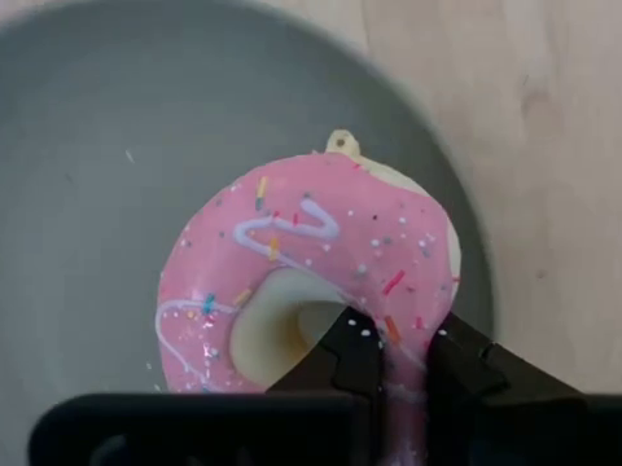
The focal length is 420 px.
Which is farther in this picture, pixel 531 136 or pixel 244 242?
pixel 531 136

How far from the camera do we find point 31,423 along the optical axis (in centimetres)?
15.8

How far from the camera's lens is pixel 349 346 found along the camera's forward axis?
7.3 centimetres

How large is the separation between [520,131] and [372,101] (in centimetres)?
5.3

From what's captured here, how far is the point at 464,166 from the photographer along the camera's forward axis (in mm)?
143

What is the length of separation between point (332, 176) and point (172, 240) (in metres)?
0.08

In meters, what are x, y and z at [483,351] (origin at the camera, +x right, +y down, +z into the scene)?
(0.030, 0.020, 0.069)

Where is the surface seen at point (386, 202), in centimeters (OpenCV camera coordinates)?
(1.6, -0.6, 8.7)

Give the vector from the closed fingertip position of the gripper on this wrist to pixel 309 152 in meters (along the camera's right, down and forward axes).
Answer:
(-0.021, -0.047, 0.039)

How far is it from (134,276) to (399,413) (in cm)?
11.0

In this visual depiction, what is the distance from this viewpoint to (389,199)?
8.8 centimetres

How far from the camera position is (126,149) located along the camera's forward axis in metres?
0.15

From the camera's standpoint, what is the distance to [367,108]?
0.14 meters

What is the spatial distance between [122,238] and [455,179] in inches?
4.67

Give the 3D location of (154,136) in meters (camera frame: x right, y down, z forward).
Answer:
(-0.054, -0.033, 0.151)

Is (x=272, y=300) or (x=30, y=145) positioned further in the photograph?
(x=30, y=145)

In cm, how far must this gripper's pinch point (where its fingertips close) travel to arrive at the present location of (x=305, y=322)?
2.4

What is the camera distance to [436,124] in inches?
5.64

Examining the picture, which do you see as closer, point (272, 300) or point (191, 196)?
point (272, 300)

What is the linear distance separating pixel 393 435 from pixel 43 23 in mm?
171

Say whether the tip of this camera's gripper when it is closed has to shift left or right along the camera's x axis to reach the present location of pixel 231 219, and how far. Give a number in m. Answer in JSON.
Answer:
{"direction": "left", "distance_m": 0.039}

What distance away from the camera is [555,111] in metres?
0.14

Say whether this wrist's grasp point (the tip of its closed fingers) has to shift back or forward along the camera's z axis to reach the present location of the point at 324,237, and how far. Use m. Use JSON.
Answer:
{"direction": "back", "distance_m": 0.020}

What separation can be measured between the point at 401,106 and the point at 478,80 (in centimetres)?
2.9

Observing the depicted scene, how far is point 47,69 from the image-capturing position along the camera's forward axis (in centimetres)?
15.3
